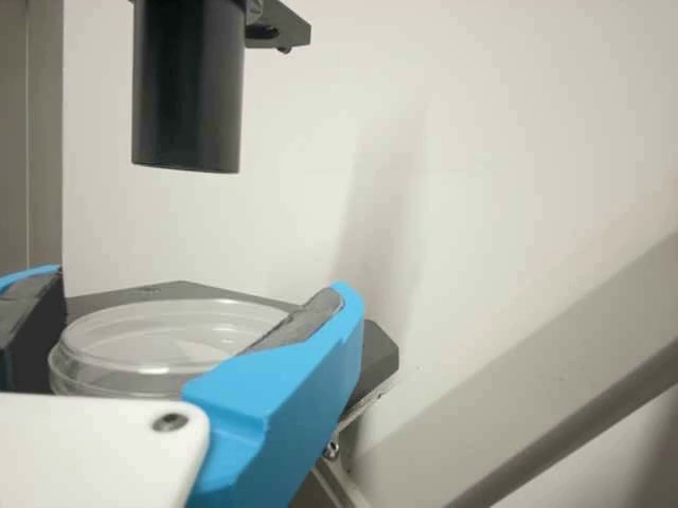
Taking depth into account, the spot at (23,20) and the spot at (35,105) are 43 mm apart.
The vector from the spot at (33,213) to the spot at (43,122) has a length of 50 mm.
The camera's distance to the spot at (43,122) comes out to 253 mm.
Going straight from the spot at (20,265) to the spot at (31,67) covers 105 mm.
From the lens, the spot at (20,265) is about 243 mm away.
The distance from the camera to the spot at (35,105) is 249 mm.
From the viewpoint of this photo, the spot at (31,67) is 247 mm away.
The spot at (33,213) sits 249 mm from the camera.
